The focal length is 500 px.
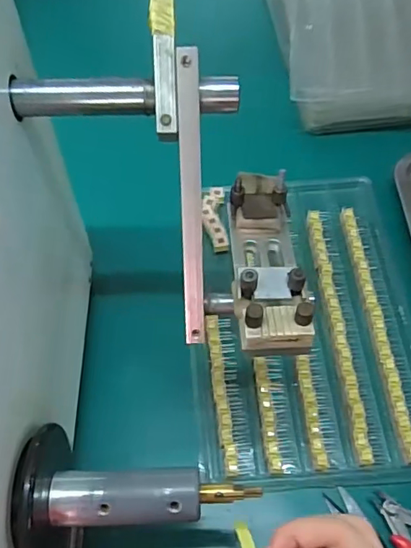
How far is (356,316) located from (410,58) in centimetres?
31.2

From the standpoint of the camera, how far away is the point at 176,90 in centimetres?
28.5

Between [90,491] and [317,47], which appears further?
[317,47]

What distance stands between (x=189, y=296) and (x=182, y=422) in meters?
0.152

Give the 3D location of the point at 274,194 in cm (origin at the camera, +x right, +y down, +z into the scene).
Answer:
(4.7, -5.3, 33.9)

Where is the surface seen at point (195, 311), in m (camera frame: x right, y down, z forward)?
(-0.007, 0.025, 0.321)

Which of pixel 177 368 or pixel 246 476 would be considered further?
pixel 177 368

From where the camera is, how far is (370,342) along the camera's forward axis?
449mm

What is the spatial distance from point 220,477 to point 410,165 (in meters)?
0.374

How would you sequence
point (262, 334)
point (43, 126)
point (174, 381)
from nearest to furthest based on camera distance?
point (262, 334), point (43, 126), point (174, 381)

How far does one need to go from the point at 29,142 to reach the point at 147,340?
0.212 m

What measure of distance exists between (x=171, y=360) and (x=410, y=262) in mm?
257

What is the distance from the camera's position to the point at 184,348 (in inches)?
18.17

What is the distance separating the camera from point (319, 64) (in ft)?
1.884

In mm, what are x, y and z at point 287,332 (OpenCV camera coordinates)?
(45, 32, 270)

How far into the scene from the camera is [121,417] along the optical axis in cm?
41.1

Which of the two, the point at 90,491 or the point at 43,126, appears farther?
the point at 43,126

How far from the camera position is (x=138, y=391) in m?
0.430

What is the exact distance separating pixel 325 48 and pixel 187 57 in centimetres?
37.2

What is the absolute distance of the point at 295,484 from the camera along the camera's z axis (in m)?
0.388

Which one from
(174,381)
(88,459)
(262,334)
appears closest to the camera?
(262,334)

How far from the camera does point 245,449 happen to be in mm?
401

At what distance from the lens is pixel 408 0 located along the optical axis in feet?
2.056
